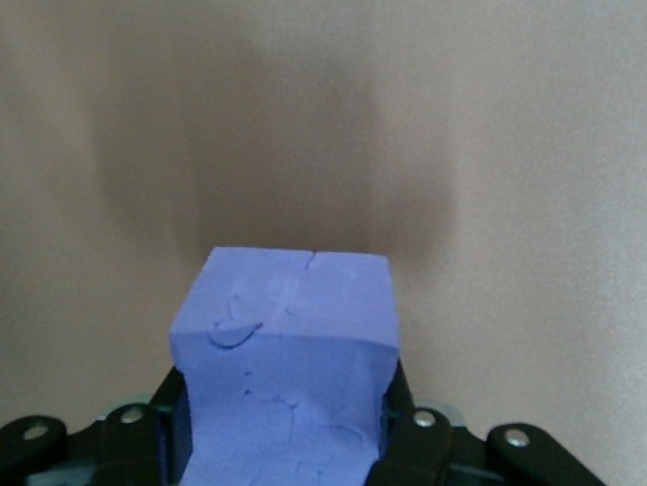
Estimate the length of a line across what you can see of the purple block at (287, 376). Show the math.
True span ≈ 5.2 cm
Edge pixels: (185, 376), (391, 376)
Span in pixels = 391 − 185 = 206 px
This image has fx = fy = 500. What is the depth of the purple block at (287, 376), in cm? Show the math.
Distance from the camera = focal length × true span / span in pixels = 500 × 5.2 / 206 = 12.6 cm
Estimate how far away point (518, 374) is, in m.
0.20
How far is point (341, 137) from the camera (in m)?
0.20
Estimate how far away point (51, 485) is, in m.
0.10
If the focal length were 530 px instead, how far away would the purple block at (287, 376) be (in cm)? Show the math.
Distance from the camera = focal length × true span / span in pixels = 530 × 5.2 / 206 = 13.4 cm
